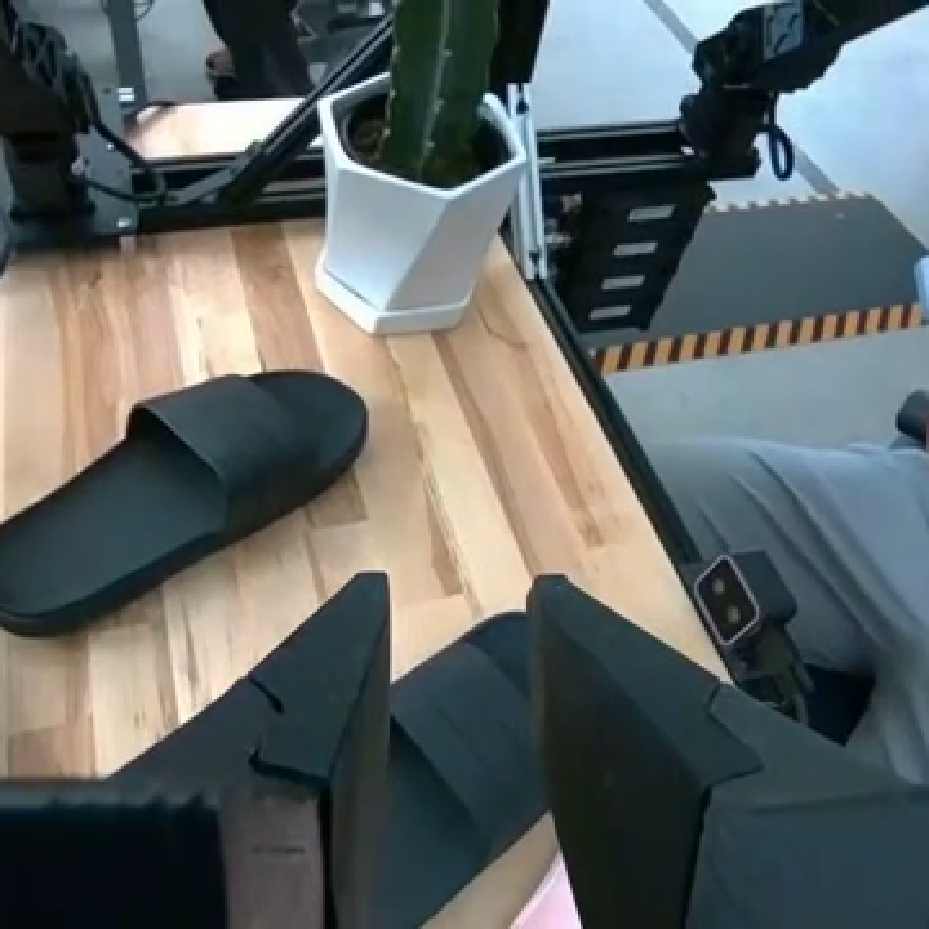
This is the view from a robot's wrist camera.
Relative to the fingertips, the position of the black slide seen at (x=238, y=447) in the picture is higher.
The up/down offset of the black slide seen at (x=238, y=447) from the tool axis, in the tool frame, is 10 centimeters down.
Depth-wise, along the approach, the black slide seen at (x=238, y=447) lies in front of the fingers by 37 centimeters.
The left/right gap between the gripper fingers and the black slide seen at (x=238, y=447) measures 10 centimeters left.
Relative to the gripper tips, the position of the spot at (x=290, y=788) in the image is lower.
